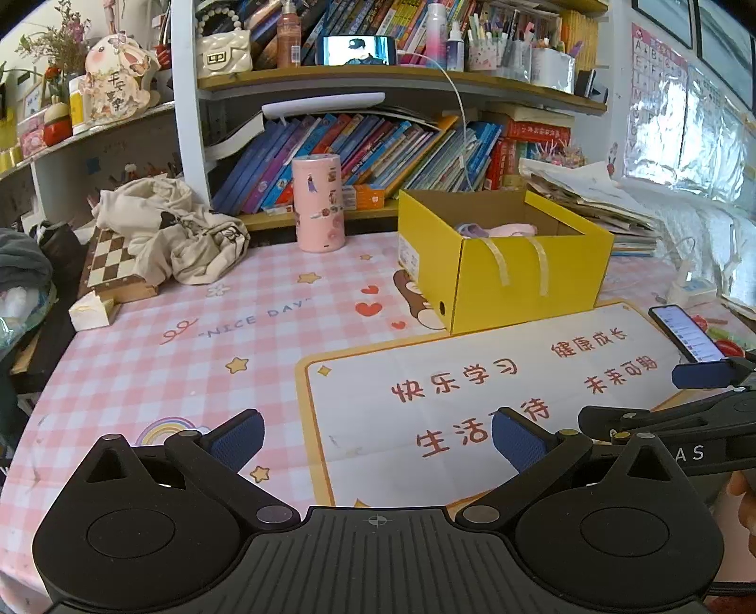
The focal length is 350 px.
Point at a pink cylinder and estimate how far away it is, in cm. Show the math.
Location: (318, 203)
Opposite edges: (293, 205), (343, 201)
Size in the image = √((343 - 293)² + (205 - 201)²) = 50 px
True size ≈ 8.4 cm
Distance from the camera = focal length × true size / size in the image = 350 × 8.4 / 50 = 58.8 cm
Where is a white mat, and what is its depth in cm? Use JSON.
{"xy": [473, 378], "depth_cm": 34.9}
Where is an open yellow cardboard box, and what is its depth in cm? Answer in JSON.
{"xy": [520, 279], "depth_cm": 38.0}
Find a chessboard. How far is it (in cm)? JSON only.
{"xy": [111, 265], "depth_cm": 45.3}
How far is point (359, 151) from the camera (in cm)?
66.5
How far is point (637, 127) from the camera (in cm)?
97.2
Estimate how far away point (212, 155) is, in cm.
54.8
